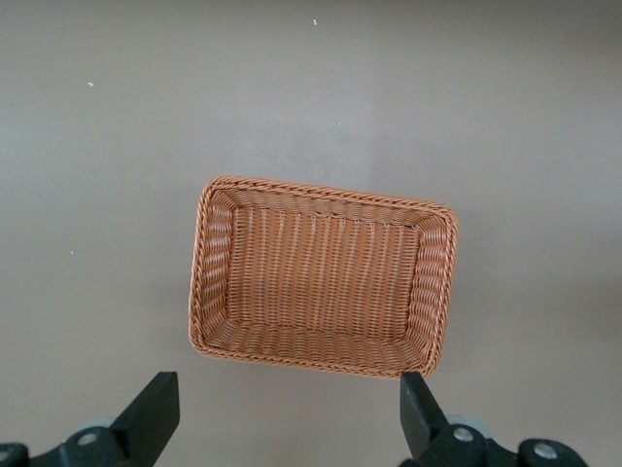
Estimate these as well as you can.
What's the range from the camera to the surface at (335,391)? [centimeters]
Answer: Around 57.7 centimeters.
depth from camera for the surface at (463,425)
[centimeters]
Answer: Around 10.7 centimeters.
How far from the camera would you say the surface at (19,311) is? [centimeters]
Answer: Around 56.5 centimeters.
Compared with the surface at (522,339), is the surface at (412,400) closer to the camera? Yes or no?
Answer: Yes.
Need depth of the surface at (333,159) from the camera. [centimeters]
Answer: Around 55.1 centimeters.
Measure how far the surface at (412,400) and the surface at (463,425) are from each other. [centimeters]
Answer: Around 2.3 centimeters.
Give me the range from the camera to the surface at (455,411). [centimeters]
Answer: Around 58.1 centimeters.
